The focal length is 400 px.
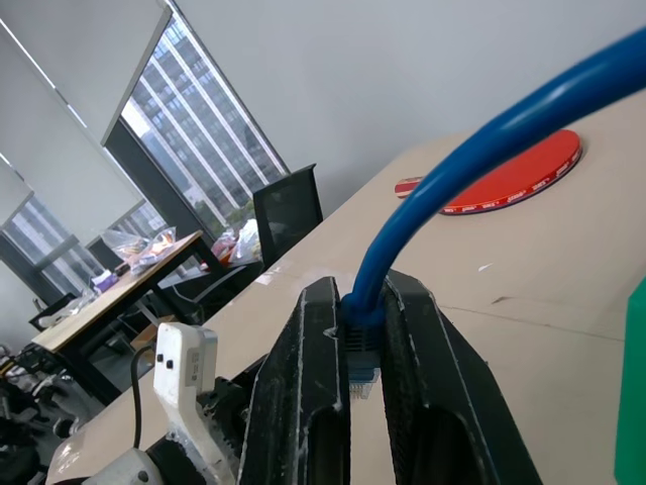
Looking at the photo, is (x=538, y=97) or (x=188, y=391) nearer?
(x=538, y=97)

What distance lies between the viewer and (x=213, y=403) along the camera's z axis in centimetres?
22.8

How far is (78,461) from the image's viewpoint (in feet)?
1.522

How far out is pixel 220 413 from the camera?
0.748ft

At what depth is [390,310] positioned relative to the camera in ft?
0.252

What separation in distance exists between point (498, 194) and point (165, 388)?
0.354 metres

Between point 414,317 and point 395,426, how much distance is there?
18 mm

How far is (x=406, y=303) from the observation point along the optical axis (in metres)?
0.075

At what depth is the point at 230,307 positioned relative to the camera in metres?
0.652

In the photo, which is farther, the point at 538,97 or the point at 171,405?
the point at 171,405

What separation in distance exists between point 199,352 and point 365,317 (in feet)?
0.574

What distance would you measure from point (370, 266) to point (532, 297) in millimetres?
250

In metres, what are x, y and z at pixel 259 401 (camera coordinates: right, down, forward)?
(-0.009, 0.025, 0.062)

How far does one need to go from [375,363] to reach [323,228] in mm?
609

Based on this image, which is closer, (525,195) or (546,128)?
(546,128)

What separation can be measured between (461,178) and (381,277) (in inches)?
0.91

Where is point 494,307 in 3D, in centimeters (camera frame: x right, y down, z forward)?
(12.9, 4.7, 29.0)

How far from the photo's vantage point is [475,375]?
0.206 feet

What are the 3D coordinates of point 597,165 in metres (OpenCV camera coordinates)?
(0.261, -0.073, 0.368)

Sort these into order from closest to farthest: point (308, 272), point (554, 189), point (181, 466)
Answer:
point (181, 466) < point (554, 189) < point (308, 272)

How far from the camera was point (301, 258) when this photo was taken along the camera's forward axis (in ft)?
2.117

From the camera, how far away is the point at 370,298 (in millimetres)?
76

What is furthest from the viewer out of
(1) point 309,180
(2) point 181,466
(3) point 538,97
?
(1) point 309,180
